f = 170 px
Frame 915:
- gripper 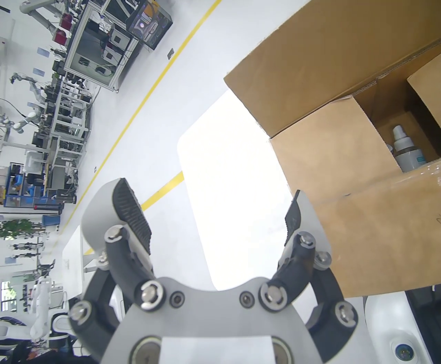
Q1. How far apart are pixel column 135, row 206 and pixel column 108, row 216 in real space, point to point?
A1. 0.9 inches

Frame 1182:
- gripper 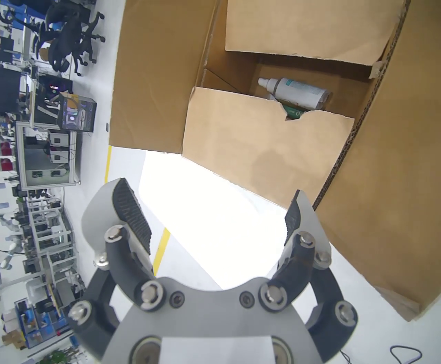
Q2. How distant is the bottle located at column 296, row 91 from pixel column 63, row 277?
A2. They're about 239.6 inches apart.

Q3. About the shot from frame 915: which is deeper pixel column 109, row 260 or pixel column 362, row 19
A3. Probably pixel column 362, row 19.

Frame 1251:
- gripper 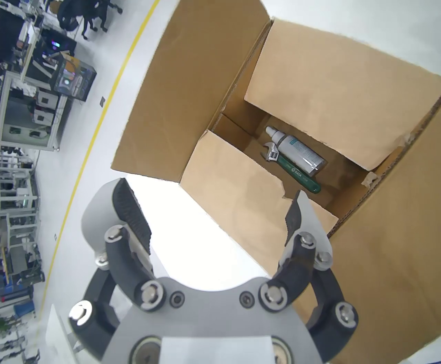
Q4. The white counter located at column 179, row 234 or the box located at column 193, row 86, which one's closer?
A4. The box is nearer the lens.

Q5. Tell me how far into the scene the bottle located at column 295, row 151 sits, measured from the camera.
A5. It's about 13.0 inches away.

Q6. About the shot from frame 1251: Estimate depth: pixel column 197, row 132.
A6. Close to 11.3 inches.

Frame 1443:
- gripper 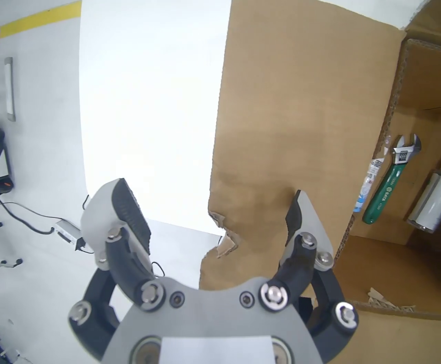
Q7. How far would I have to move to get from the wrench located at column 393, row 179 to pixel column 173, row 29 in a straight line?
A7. That's roughly 17.0 inches.

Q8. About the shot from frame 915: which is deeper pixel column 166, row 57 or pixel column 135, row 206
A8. The more distant is pixel column 166, row 57.

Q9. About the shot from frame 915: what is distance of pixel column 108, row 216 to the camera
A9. Close to 3.5 inches.

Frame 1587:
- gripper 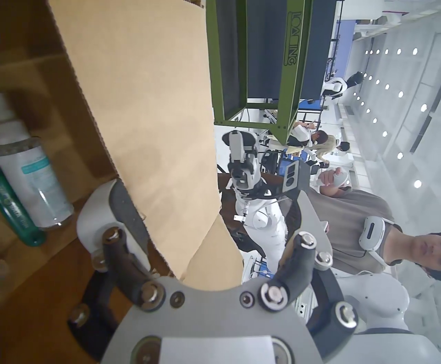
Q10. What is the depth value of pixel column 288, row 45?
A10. Estimated at 22.1 inches.

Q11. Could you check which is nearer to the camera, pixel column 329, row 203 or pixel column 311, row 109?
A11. Pixel column 329, row 203 is nearer the lens.

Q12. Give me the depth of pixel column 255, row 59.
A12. Approximately 38.2 inches.

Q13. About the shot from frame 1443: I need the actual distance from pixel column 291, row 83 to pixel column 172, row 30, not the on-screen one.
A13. It comes to 10.8 inches.

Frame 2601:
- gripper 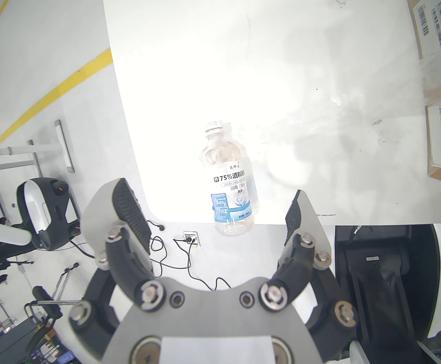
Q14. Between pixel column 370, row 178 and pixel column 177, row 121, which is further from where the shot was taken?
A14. Pixel column 177, row 121 is deeper.

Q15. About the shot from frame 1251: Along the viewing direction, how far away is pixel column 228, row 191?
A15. Somewhere near 10.3 inches.

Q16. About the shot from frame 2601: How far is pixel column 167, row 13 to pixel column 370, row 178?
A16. Approximately 16.6 inches.

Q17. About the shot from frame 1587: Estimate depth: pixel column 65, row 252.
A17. Roughly 8.2 inches from the viewpoint.

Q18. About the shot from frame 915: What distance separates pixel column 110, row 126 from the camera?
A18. 122.0 inches.

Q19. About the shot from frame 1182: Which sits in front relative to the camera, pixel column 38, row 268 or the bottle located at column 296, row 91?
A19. The bottle located at column 296, row 91, by the look of it.

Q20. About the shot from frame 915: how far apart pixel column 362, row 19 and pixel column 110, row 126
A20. Looks like 148.1 inches.

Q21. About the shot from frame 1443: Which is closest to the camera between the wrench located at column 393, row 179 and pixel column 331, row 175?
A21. Pixel column 331, row 175, I think.

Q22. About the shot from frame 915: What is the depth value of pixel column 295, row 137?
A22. That's 9.6 inches.

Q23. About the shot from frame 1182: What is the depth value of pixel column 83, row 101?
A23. Maybe 88.2 inches.

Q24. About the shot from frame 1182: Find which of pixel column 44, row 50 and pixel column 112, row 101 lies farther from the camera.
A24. Farther: pixel column 44, row 50

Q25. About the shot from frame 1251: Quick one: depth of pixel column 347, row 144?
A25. Roughly 8.4 inches.

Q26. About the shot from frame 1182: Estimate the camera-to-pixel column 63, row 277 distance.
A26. Estimated at 156.9 inches.

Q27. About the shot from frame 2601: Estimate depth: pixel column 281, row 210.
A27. Pixel column 281, row 210 sits about 11.1 inches away.

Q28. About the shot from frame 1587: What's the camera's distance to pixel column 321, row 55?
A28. I'd estimate 35.2 inches.

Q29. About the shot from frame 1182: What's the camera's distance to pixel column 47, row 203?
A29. The depth is 160.9 inches.

